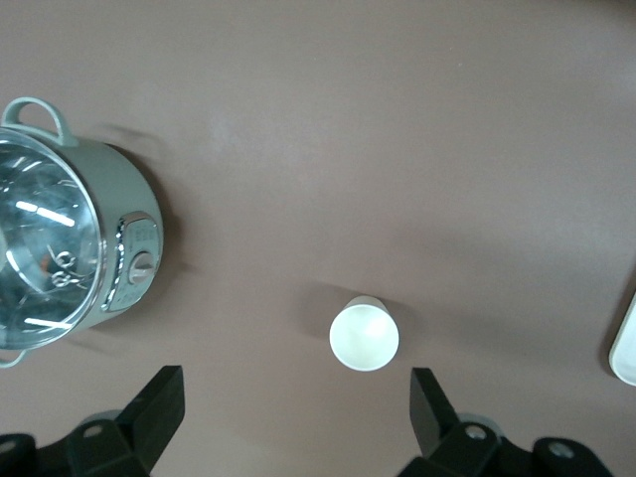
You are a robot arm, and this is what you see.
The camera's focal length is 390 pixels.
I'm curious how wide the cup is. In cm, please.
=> 7.7 centimeters
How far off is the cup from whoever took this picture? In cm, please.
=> 44.4 centimeters
